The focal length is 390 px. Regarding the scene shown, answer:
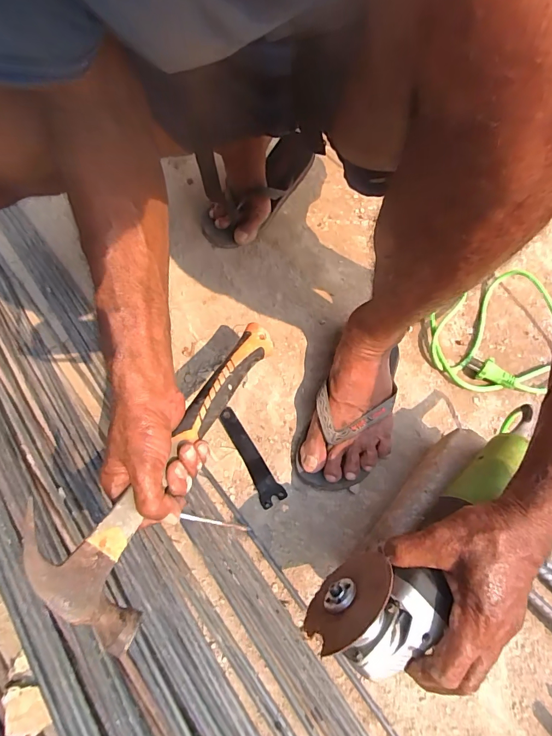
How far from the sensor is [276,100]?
0.407 meters

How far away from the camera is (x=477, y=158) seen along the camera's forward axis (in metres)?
0.176

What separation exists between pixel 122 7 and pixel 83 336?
450 mm

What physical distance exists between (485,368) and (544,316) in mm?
176

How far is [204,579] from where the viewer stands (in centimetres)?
45.3

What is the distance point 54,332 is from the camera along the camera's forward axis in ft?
1.958

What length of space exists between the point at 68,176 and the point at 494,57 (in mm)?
339

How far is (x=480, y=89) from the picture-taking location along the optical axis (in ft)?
0.496

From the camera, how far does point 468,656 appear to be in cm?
27.5

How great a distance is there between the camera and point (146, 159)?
0.358 metres

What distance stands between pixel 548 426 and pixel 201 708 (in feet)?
1.346

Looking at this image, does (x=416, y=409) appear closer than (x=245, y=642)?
No

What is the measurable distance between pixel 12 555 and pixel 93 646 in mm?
137

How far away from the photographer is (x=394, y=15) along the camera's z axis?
6.72 inches

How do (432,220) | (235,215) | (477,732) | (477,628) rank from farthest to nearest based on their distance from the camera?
1. (235,215)
2. (477,732)
3. (477,628)
4. (432,220)

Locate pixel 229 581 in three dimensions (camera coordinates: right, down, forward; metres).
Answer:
(-0.053, 0.241, 0.441)

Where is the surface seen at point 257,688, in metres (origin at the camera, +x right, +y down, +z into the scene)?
(-0.019, 0.333, 0.406)

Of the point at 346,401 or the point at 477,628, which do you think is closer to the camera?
the point at 477,628

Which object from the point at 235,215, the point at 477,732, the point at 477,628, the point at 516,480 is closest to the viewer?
the point at 477,628

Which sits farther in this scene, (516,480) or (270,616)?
(270,616)

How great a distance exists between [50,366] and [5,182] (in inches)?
10.13

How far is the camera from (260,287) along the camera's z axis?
0.628m

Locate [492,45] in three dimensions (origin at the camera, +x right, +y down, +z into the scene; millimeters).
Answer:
(77, -115, 139)
